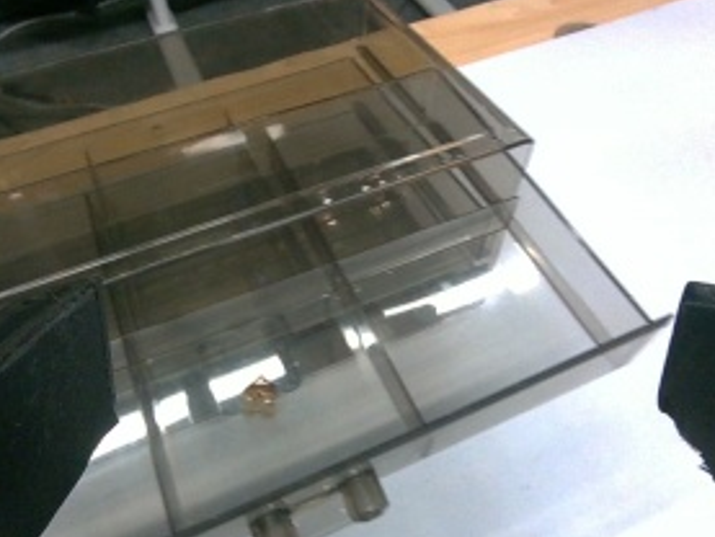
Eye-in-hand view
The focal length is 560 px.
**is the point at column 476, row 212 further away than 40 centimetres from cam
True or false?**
false

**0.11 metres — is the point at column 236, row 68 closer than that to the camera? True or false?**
false

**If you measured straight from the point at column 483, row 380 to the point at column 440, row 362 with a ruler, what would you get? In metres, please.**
0.021 metres

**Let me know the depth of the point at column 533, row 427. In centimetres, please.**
24.6 centimetres

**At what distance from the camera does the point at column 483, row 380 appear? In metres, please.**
0.259 metres

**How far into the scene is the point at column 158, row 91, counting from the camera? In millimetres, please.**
265 millimetres

